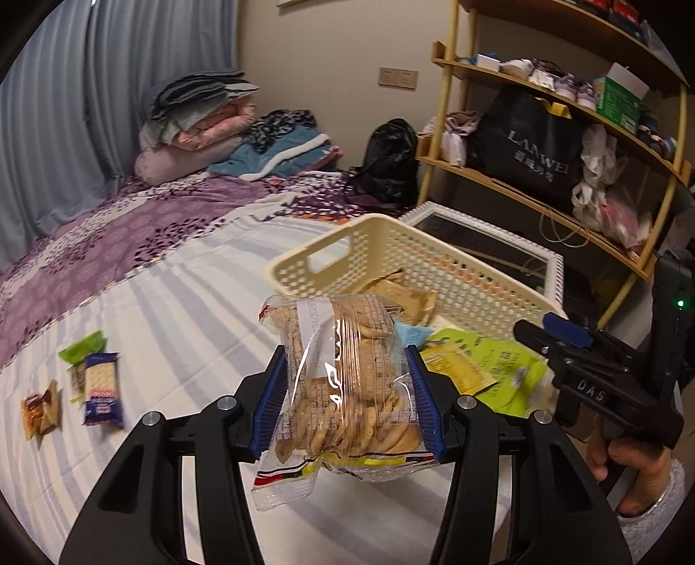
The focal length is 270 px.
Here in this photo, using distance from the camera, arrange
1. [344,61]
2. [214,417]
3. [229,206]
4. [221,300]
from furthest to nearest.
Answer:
1. [344,61]
2. [229,206]
3. [221,300]
4. [214,417]

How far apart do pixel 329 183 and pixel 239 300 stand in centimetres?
79.2

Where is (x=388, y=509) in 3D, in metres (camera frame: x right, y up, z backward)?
(0.038, -0.195, -0.169)

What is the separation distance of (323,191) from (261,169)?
1.127 ft

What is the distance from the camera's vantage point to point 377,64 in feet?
2.750

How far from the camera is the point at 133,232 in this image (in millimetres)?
693

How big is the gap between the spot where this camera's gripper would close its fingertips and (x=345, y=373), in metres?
0.031

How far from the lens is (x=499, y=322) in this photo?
0.291 metres

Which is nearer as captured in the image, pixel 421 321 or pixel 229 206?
pixel 421 321

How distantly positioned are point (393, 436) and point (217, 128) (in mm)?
1403

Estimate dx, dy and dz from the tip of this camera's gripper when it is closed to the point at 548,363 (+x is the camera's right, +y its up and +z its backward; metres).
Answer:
(0.146, -0.021, -0.014)

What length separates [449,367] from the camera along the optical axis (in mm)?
230

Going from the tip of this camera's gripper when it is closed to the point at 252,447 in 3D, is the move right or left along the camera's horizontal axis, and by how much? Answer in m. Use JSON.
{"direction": "left", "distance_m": 0.025}

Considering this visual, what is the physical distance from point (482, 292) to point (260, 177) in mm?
1026

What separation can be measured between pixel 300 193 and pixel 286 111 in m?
0.567

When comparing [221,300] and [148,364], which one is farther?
[221,300]

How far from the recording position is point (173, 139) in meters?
0.904

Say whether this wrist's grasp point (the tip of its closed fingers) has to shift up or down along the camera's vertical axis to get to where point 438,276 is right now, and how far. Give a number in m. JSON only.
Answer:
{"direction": "up", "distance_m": 0.046}

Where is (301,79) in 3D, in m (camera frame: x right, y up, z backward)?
(-0.226, 1.069, -1.075)

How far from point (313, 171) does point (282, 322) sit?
112.8cm

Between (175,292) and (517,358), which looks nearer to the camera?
(517,358)

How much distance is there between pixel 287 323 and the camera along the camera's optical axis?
0.113 metres

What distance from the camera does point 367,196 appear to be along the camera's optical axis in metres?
0.947

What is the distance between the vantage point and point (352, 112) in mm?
1043

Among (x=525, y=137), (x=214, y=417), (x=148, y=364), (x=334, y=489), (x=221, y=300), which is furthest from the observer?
(x=525, y=137)

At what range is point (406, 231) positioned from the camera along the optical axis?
338mm

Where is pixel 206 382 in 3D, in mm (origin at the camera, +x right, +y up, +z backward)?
(-157, -111, -261)
